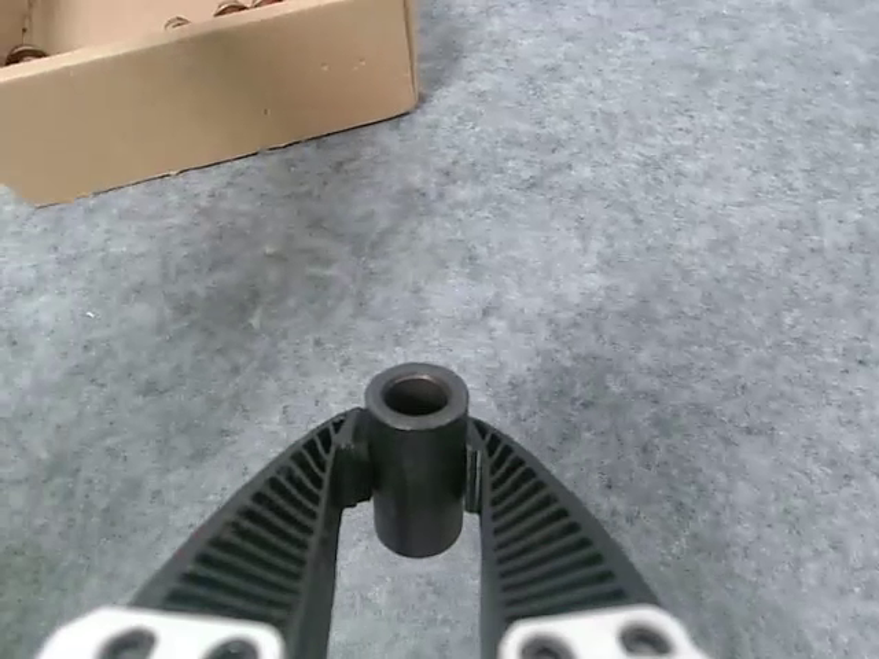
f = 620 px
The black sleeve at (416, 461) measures 0.7in across.
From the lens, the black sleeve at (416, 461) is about 4.5in away.
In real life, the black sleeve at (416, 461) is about 1.6in long.
